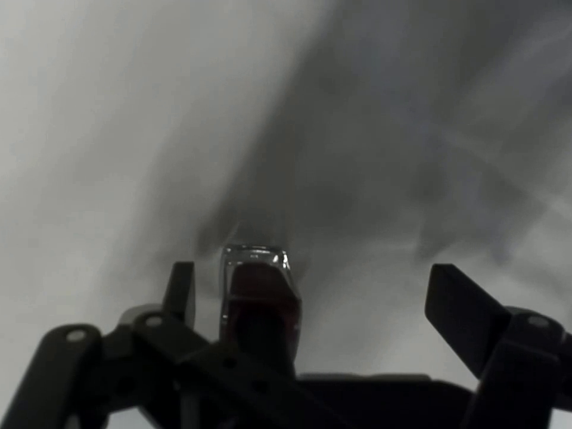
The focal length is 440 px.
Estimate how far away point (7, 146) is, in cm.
16.7
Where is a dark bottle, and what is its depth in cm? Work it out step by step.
Position in the image: (263, 286)
Edge pixels: (221, 308), (300, 309)
Span in pixels = √((300 - 221)² + (309 - 308)²) = 79 px
Actual span ≈ 2.6 cm
Depth = focal length · actual span / span in pixels = 440 · 2.6 / 79 = 14.5 cm
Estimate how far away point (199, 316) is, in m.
0.19
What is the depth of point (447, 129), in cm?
16.7
